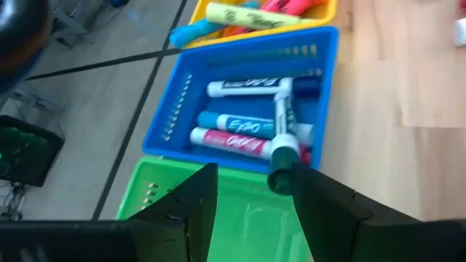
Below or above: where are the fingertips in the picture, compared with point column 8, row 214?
above
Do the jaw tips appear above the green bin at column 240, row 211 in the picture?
yes
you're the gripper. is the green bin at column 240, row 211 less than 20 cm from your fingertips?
yes
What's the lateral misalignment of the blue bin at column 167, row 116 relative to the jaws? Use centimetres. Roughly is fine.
left by 7
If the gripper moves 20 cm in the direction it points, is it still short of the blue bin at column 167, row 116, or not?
no
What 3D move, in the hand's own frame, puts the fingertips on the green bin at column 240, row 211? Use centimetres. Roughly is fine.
left by 1, then down by 8, then forward by 7
